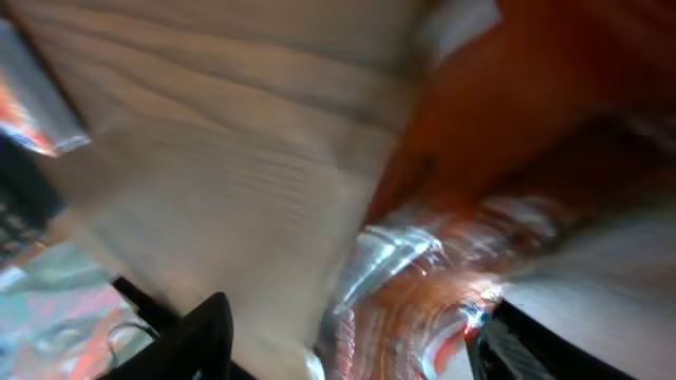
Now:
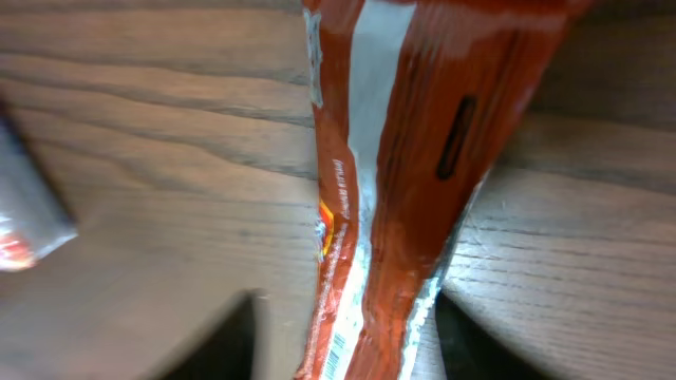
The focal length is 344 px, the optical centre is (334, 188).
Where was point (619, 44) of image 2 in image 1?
out of view
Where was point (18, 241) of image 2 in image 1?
[40, 133]
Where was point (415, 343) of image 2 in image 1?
moved
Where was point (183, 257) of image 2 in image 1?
[141, 161]
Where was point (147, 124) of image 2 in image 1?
[85, 50]
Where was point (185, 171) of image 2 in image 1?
[116, 90]
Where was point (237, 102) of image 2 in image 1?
[117, 34]
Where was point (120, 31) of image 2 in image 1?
out of view
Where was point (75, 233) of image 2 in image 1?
[88, 139]
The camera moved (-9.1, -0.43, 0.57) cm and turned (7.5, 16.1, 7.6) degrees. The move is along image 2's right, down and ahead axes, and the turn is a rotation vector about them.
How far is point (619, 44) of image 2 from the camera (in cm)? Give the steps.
Same point in image 1: out of view, so can't triangulate
Estimated depth: about 6.6 cm
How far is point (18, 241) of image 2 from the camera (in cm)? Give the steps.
Same point in image 1: (40, 133)
Lens distortion: small
With the camera's turn undone = (40, 133) rotated by (-7.5, -16.1, -7.6) degrees = (-189, 228)
Shift in x = -189 - 18 = -207 px
Pixels from centre = -189 - 334 = -523 px
Depth = (focal length * move right - pixels from centre * move ahead) / shift = (344 * (-9.1) - (-523) * 0.57) / (-207) = (-3130.4 - (-298.11)) / (-207) = -2832.29 / (-207) = 13.7 cm
